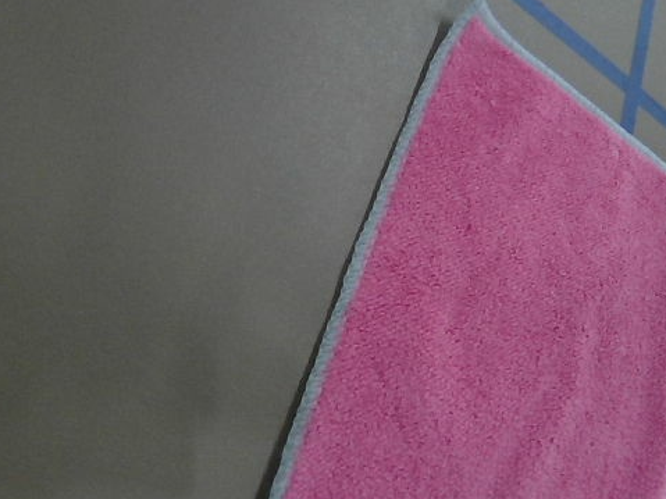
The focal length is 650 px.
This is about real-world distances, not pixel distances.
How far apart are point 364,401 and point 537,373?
0.08 metres

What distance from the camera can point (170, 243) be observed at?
0.20 metres

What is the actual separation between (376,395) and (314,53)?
12.1 centimetres

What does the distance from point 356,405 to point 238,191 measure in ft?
0.26

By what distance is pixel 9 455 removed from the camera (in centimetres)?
17.0

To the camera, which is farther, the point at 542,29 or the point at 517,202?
the point at 542,29

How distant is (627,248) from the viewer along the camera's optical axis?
0.955ft

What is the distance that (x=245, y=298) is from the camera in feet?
0.67

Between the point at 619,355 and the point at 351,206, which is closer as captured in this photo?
the point at 351,206

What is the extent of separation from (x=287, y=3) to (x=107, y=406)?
143 millimetres

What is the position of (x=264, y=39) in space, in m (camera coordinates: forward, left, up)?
(0.217, 0.023, 0.071)

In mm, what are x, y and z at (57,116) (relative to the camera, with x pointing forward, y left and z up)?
(183, 77, 37)

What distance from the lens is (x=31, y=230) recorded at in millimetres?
177

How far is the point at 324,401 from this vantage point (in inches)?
8.28

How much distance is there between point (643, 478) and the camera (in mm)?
277

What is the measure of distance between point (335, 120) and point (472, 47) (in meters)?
0.07

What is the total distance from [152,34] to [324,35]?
62mm

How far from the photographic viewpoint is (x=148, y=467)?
0.19 meters

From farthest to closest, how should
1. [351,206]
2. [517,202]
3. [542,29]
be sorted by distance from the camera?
1. [542,29]
2. [517,202]
3. [351,206]

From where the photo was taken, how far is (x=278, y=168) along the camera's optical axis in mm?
215

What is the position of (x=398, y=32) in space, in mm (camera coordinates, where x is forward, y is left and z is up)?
(246, -25, 84)

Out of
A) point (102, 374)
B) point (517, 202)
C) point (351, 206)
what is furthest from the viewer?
point (517, 202)
